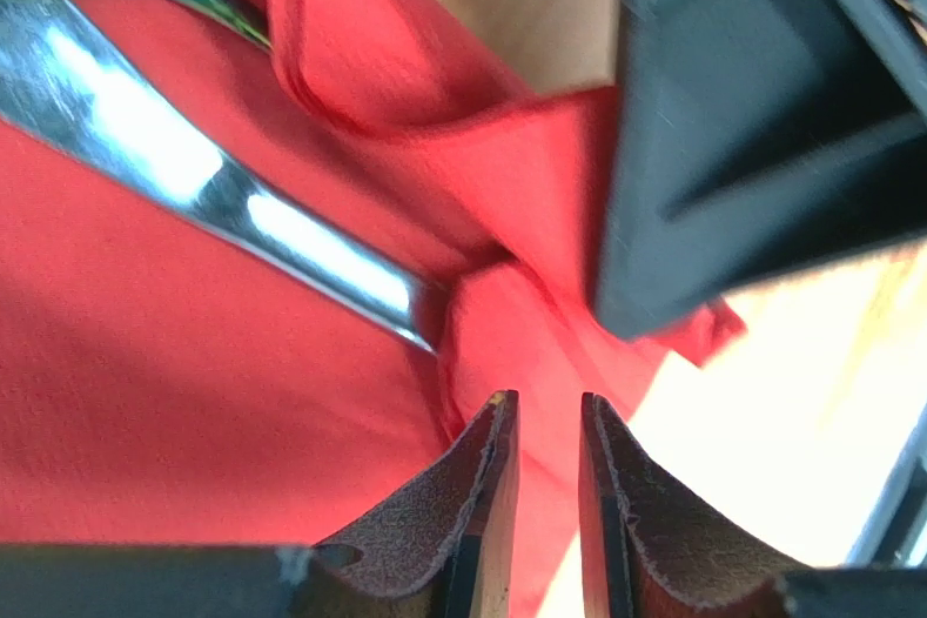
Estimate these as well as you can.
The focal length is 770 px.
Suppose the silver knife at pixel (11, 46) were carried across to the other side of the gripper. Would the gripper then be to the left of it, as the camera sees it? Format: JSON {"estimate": "yes"}
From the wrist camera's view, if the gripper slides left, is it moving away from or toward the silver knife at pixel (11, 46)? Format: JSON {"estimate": "toward"}
